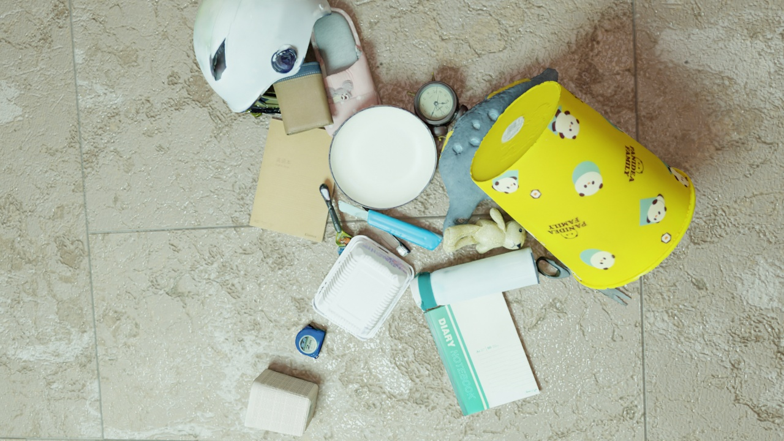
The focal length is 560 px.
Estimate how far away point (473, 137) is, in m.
0.92
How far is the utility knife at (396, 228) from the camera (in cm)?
103.0
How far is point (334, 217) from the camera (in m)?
1.04
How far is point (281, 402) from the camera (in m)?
1.01
